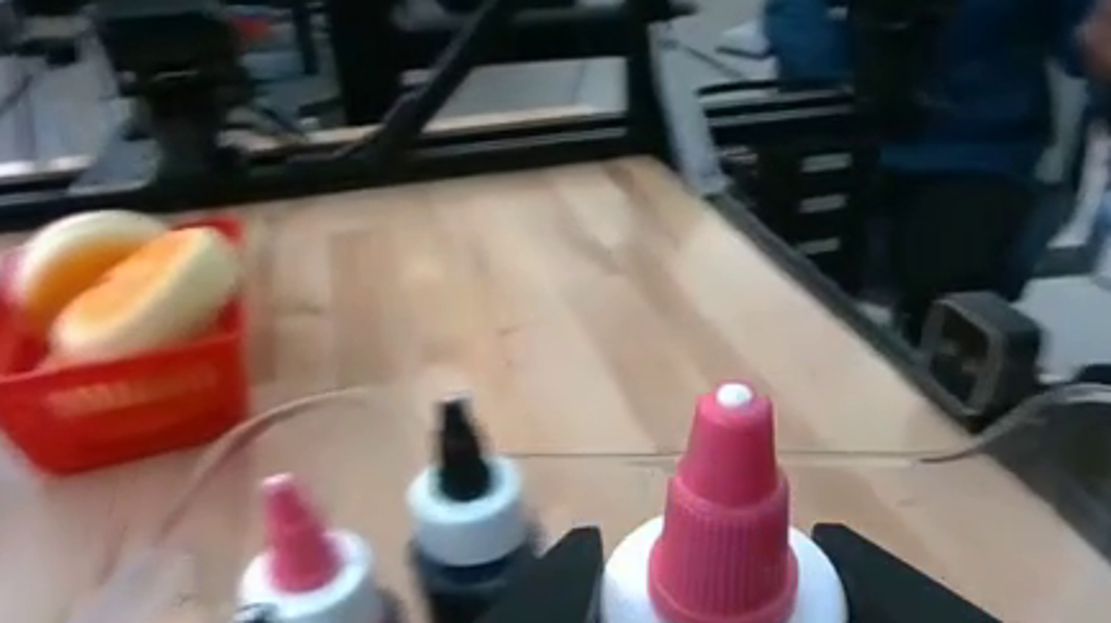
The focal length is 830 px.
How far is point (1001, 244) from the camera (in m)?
1.25
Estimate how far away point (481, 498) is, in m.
0.18
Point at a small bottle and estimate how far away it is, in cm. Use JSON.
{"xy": [465, 496], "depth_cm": 18.4}
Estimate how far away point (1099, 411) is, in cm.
35.0
